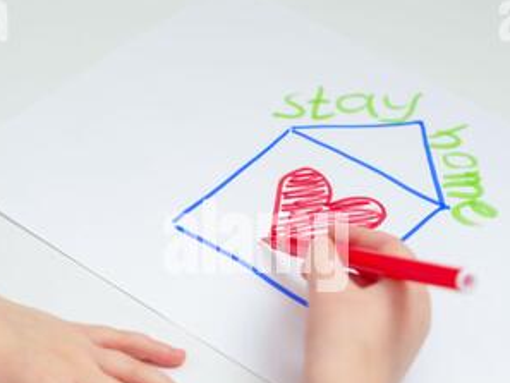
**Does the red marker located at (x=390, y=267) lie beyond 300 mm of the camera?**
Yes

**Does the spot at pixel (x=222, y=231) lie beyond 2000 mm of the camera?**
No

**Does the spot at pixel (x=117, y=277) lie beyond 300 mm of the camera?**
Yes

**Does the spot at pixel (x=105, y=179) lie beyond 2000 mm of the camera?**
No

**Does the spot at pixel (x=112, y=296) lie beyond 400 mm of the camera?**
Yes

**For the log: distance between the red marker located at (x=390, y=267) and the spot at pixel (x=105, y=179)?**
Around 8 in

